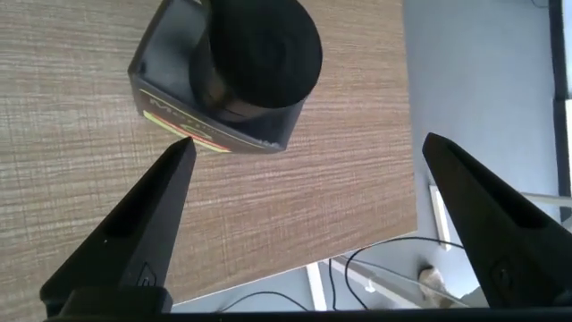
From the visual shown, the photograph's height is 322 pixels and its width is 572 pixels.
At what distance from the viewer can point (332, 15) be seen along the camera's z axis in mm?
241

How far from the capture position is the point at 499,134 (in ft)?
5.728

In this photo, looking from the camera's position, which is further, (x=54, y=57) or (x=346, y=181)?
(x=346, y=181)

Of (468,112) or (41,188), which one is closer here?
(41,188)

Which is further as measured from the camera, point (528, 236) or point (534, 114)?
point (534, 114)

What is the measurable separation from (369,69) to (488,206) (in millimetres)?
200

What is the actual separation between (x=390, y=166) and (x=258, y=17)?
0.225 metres

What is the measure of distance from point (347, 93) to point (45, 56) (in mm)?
206

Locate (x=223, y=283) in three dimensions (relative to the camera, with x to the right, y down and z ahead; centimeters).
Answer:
(-4.3, 8.9, 20.5)

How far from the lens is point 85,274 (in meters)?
0.064

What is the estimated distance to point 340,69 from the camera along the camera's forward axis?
244mm

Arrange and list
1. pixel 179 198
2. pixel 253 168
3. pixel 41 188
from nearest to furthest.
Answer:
pixel 179 198 < pixel 41 188 < pixel 253 168

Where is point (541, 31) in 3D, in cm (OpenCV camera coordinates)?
(167.7, -82.8, 189.4)

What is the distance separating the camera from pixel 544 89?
6.435 feet

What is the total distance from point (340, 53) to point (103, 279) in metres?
0.231

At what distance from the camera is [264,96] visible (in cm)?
8.0

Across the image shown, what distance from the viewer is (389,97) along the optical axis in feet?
0.883

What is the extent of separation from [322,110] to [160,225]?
17.6cm

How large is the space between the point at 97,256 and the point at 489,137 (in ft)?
6.747

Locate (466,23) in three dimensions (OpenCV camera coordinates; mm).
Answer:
(984, -727, 1561)

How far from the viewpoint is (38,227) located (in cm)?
16.2

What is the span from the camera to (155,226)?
0.271 ft

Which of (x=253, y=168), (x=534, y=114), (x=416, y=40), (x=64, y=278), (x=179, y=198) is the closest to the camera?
(x=64, y=278)
